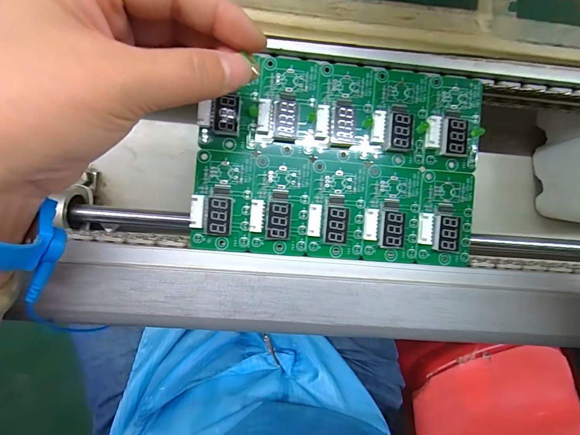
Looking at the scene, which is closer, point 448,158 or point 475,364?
point 448,158

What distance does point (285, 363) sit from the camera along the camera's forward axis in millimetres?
334

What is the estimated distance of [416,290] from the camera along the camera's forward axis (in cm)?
20.6

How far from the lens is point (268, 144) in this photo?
8.16 inches

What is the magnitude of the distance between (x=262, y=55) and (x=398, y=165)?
0.113 meters

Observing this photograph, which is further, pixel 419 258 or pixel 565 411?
pixel 565 411

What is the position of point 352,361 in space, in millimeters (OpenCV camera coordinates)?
(70, 161, 364)

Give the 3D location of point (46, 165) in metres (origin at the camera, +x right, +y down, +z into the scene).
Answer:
(-0.086, -0.018, 0.115)

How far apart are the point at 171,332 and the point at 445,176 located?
0.325m

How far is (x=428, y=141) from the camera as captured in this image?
0.212 meters

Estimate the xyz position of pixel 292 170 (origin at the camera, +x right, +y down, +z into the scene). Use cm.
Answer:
(0.2, -3.0, 20.9)

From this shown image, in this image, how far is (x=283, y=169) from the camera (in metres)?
0.209

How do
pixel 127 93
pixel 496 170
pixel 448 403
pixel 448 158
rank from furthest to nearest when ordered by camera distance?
pixel 448 403 → pixel 496 170 → pixel 448 158 → pixel 127 93

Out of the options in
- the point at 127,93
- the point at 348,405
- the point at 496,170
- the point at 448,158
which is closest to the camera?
the point at 127,93

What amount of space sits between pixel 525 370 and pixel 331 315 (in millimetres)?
553

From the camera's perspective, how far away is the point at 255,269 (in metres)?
0.199

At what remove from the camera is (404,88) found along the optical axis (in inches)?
8.42

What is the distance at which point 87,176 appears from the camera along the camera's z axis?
29.3 centimetres

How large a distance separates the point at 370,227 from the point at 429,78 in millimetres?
106

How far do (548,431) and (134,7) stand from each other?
2.617ft

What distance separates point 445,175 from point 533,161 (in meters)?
0.189

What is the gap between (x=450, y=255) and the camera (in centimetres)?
21.7

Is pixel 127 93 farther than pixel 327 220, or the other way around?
pixel 327 220
